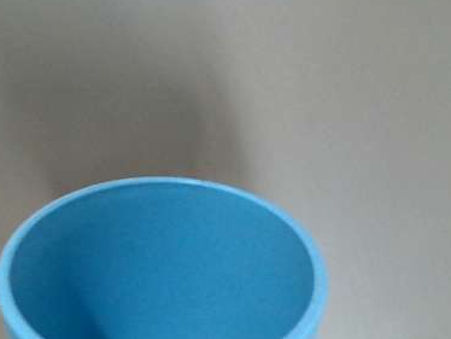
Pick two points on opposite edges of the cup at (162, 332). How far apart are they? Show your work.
Physical size ~ 6.3 cm
Opposite edges: (6, 332), (315, 332)
Size in pixels = 315 - 6 = 309 px
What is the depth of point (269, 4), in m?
0.24
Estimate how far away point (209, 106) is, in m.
0.25
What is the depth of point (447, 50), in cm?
24.3
